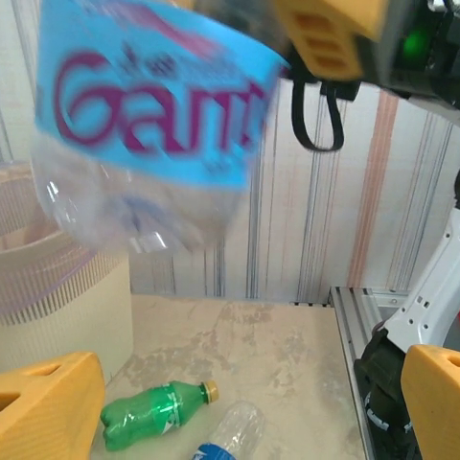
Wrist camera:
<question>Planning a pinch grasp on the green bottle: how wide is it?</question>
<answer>60 millimetres, roughly.</answer>
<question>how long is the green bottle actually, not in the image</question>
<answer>Approximately 157 millimetres.</answer>
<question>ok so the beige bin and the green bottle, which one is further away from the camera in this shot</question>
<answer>The green bottle sits farther back.</answer>
